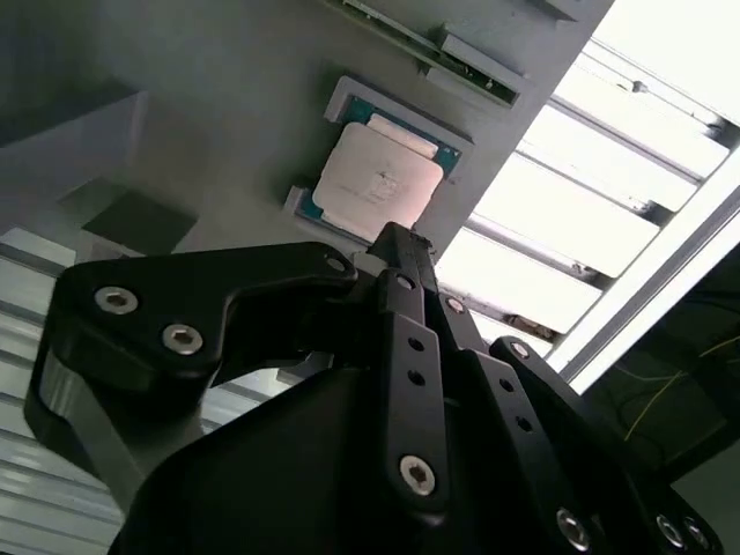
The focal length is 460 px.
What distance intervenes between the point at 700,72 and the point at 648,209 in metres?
0.058

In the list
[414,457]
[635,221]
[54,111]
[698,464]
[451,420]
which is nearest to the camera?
[414,457]

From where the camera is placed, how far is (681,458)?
1.538 m

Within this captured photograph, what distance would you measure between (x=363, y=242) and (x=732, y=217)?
0.167 metres

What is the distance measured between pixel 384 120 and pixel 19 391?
0.944 feet

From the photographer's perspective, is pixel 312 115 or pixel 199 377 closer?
pixel 199 377

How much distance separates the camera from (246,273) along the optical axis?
0.094 meters

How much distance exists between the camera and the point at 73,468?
0.333 meters

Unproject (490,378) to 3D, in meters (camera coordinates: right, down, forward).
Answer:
(0.025, 0.021, 0.093)

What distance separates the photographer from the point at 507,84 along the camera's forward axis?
153mm

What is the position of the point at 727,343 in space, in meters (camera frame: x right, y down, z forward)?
(0.975, 0.187, 1.226)

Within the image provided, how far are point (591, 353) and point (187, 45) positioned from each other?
244mm

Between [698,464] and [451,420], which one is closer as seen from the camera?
[451,420]

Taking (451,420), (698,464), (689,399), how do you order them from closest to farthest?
(451,420)
(689,399)
(698,464)

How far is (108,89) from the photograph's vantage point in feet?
0.575

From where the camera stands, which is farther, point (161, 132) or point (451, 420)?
point (161, 132)

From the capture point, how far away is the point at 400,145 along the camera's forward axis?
17.4 centimetres

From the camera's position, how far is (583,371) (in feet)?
0.839

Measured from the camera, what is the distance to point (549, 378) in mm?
110

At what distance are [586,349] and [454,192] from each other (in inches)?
4.91

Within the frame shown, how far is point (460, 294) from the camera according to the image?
0.233 m

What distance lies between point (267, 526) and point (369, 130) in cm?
14.5

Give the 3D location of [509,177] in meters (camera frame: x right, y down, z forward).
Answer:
(0.062, -0.043, 0.199)
